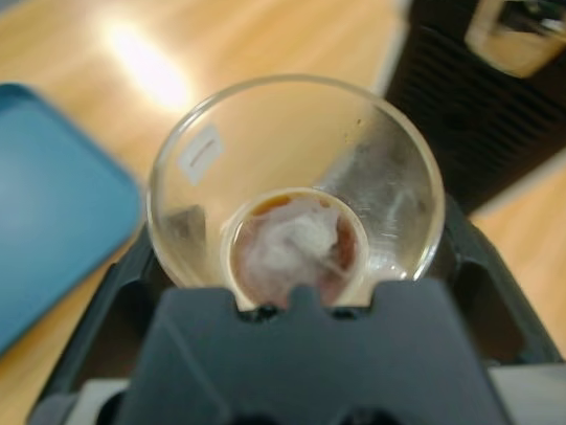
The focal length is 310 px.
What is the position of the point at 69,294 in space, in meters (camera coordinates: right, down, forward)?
(-0.129, 0.050, 0.191)

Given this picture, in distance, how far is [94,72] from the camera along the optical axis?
0.258 metres

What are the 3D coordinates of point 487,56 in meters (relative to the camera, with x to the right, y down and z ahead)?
(0.080, -0.061, 0.120)

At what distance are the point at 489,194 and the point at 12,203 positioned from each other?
0.982 feet

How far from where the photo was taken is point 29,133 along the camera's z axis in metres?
0.233

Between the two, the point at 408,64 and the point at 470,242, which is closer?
the point at 470,242

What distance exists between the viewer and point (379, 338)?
1.87 inches

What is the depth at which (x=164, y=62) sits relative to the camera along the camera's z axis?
0.871ft

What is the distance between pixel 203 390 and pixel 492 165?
16.8 centimetres

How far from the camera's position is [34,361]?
0.583 feet

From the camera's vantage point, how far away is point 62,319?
0.187m

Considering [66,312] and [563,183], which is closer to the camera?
[66,312]

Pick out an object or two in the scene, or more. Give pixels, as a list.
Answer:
- small clear glass (294, 185)
- coffee (294, 248)

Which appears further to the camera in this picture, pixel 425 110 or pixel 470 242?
pixel 425 110

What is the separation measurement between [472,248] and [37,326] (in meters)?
0.230

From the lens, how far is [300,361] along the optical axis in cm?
4.6

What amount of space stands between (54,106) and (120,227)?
0.351 ft

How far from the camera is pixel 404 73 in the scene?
0.152 m
